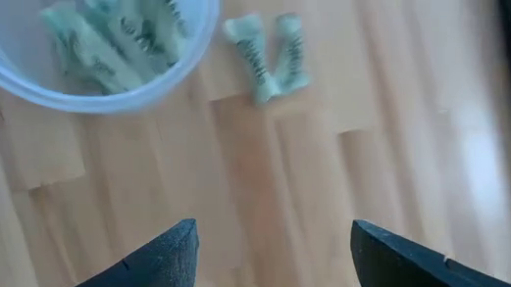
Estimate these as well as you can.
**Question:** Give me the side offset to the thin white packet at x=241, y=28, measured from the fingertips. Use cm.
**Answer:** About 1.7 cm to the left.

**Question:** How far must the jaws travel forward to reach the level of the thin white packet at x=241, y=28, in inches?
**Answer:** Something like 5.7 in.

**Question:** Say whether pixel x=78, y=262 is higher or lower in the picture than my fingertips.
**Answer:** In the picture, pixel x=78, y=262 appears lower than the fingertips.

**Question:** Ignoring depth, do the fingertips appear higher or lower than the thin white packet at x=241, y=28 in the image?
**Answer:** In the image, the fingertips appear lower than the thin white packet at x=241, y=28.

